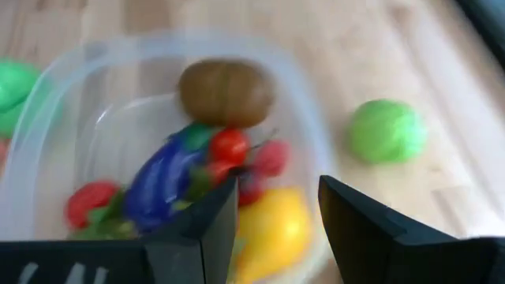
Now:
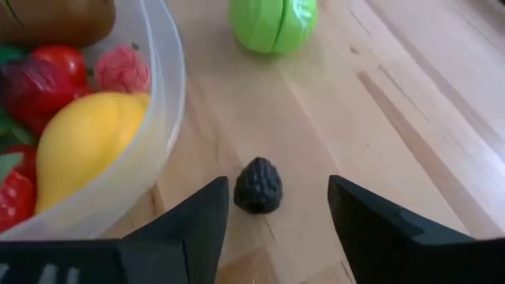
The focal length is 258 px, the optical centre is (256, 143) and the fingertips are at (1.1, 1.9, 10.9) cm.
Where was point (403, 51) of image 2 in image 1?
[469, 181]
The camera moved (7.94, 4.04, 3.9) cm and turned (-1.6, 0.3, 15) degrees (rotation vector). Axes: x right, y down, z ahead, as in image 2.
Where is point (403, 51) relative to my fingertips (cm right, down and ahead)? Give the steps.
In image 1: (469, 181)
Lens distortion: small
With the camera's turn undone = (469, 181) rotated by (1.6, -0.3, -15) degrees = (468, 118)
Parallax in y = 118 − 51 = 67 px
Pixels from centre = 118 − 143 = -25 px
Depth = (focal length × move down − pixels from centre × move ahead) / parallax = (258 × 4.04 − (-25) × 3.9) / 67 = (1042.32 − (-97.5)) / 67 = 1139.82 / 67 = 17.0 cm
Right of the camera ≈ 9.8 cm
Down from the camera ≈ -6.2 cm
Offset = (right, down, depth) − fingertips = (9.8, -6.2, 17.0) − (1.1, 1.9, 10.9) = (8.7, -8.1, 6.1) cm
If I closed now, would that point be between the fingertips? no
